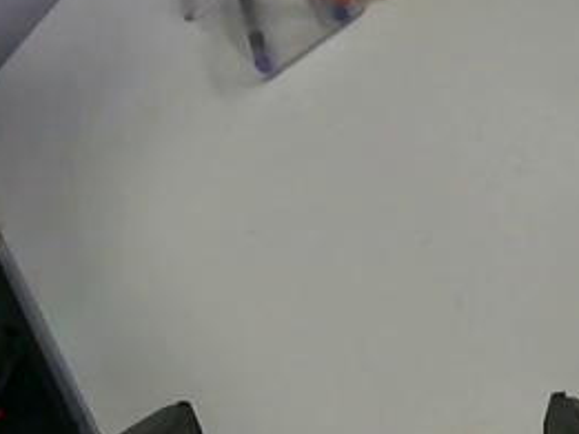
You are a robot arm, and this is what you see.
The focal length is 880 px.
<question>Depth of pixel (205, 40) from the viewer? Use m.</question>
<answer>About 0.571 m from the camera.</answer>
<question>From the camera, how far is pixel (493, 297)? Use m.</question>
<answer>Roughly 0.360 m from the viewpoint.</answer>
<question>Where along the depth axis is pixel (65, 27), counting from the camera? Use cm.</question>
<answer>It's about 68.9 cm away.</answer>
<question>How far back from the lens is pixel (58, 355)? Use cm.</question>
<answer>51.8 cm.</answer>
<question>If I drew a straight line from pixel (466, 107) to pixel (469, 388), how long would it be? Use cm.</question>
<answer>It's about 14.1 cm.</answer>
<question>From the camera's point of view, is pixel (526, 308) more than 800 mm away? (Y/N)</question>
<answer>N</answer>
